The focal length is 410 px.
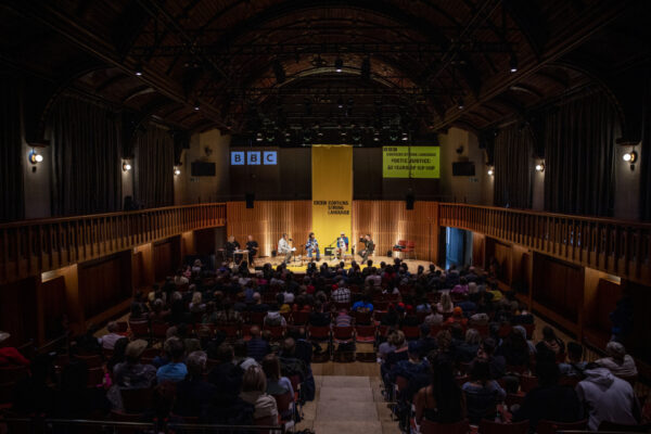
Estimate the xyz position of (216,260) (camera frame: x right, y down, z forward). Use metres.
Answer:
(-5.34, 2.15, 20.20)

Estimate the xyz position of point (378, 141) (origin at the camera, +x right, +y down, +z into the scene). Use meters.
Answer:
(2.84, -4.07, 22.27)

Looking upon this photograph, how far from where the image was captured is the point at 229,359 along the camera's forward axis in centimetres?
477

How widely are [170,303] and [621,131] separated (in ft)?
34.8

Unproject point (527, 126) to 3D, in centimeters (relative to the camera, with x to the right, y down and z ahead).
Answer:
(652, -292, 1330)

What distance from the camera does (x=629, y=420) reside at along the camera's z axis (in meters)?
4.00

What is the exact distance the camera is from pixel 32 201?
924cm

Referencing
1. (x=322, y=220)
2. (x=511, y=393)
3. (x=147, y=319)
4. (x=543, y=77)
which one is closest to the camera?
(x=511, y=393)

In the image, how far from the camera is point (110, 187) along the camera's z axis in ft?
41.8

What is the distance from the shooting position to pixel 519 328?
242 inches

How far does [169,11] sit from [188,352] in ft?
28.9

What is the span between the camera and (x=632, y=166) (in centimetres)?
877

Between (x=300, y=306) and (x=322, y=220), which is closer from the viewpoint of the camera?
(x=300, y=306)

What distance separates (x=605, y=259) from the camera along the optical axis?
7914mm

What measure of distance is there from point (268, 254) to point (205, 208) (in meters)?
4.28

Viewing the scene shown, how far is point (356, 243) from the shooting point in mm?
20953

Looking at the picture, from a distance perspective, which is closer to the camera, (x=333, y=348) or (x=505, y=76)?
(x=333, y=348)

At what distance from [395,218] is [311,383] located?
15775 mm

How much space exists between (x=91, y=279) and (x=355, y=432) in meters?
9.73

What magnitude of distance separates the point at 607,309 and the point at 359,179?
14879 mm

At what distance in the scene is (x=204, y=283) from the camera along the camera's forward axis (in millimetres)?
11094

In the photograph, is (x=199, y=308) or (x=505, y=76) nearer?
(x=199, y=308)

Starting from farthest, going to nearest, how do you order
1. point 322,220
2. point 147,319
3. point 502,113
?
point 322,220
point 502,113
point 147,319
